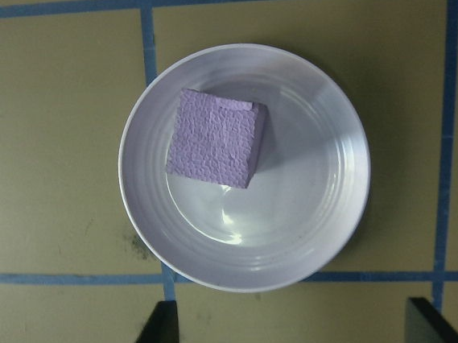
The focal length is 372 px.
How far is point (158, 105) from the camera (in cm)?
29.4
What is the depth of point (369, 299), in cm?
33.2
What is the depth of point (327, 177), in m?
0.31
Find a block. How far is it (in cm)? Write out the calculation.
Location: (216, 137)
Opposite edges: (207, 181), (225, 99)
Size in the image = sqrt((225 - 207)^2 + (181 - 99)^2) = 84 px
Real size: about 5.9 cm
Distance = focal length * real size / size in the image = 372 * 5.9 / 84 = 26.1 cm
